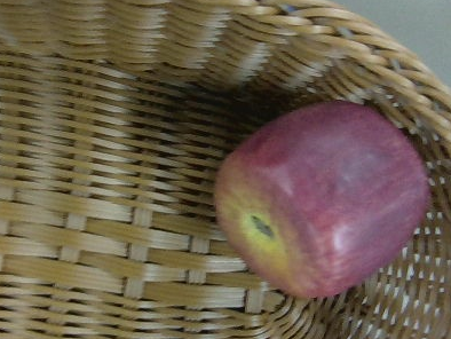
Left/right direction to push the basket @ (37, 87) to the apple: right.
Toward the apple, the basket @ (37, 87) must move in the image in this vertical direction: down.
